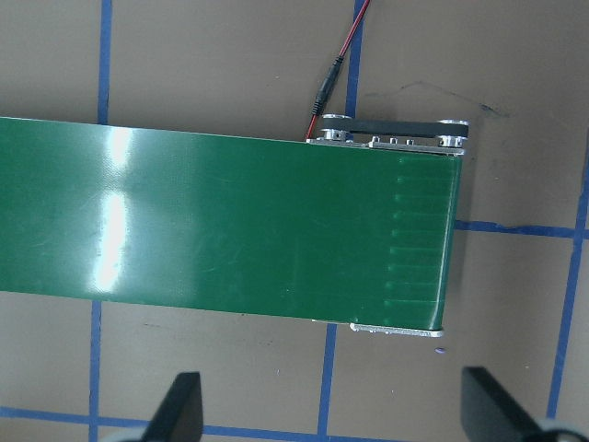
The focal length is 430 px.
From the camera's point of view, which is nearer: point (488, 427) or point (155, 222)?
Point (488, 427).
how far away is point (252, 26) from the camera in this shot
40.9 cm.
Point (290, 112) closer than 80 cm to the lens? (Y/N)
Y.
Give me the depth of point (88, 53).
41.5 cm.
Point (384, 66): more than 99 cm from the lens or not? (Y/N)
N.
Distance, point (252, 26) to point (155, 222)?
20.9 cm.
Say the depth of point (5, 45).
41.6 cm.
